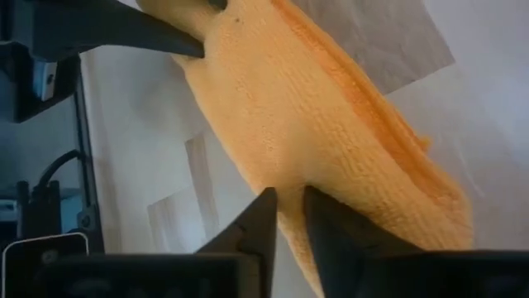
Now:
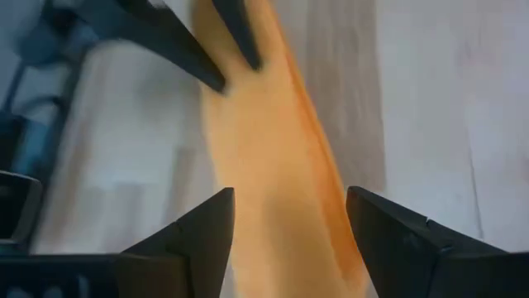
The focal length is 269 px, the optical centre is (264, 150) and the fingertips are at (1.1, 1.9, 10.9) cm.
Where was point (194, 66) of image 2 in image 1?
[161, 40]
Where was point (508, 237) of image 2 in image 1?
out of view
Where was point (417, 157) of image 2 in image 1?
out of view
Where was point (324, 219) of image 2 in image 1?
[379, 143]
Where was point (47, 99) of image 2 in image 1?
[69, 156]
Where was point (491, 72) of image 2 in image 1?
out of view
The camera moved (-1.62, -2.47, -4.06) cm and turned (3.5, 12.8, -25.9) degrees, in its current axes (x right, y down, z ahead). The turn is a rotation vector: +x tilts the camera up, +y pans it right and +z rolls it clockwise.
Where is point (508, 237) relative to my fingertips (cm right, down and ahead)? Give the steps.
Match in image 1: out of view, so can't triangulate
Depth ≈ 13.6 cm
Right of the camera ≈ 12.5 cm
Down from the camera ≈ 4.4 cm
From the fingertips = (right, down, depth) - fingertips = (12.5, 4.4, 13.6) - (1.1, 1.9, 10.9) = (11.4, 2.5, 2.7) cm
Would closing now pinch that exact spot? no
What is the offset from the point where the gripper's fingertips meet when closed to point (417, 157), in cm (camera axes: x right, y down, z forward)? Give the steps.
Match in image 1: out of view, so can't triangulate
Depth ≈ 15.8 cm
Right of the camera = (x - centre x) · depth / focal length = (417 - 264) · 15.8 / 269 = 9.0 cm
Down from the camera = (y - centre y) · depth / focal length = (157 - 150) · 15.8 / 269 = 0.4 cm
From the fingertips = (right, down, depth) - fingertips = (9.0, 0.4, 15.8) - (1.1, 1.9, 10.9) = (7.9, -1.5, 4.9) cm
Would closing now pinch that exact spot? no
